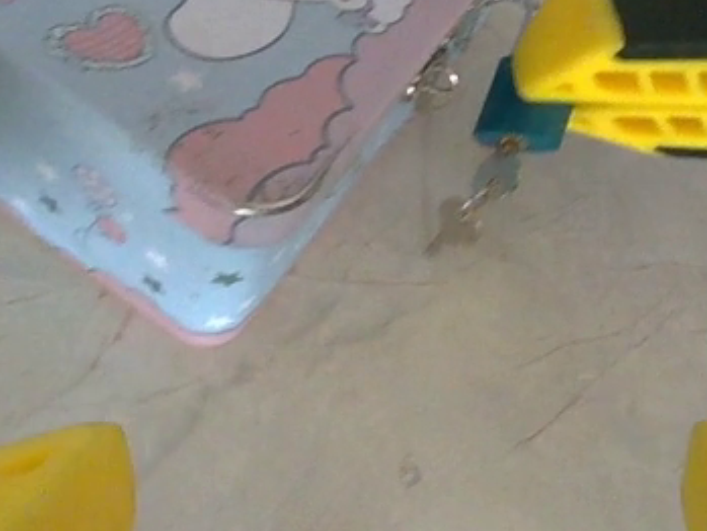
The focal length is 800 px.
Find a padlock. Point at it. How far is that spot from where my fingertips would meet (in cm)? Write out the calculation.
Where the fingertips would meet: at (408, 465), depth ~ 9.3 cm
Padlock: at (499, 110), depth ~ 21.0 cm
Ahead = object depth - fingertip depth = 21.0 - 9.3 = 11.7 cm
Right of the fingertips ~ 2.5 cm
Down from the fingertips ~ -4.9 cm
Distance = sqrt(ahead**2 + right**2 + down**2) = sqrt(11.7**2 + 2.5**2 + (-4.9)**2) = 12.9 cm
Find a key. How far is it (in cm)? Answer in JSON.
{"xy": [473, 207], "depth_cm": 24.4}
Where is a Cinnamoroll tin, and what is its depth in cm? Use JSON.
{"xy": [51, 3], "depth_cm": 15.4}
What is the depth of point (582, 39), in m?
0.180
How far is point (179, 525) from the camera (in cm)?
17.8
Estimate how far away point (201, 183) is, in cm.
14.3
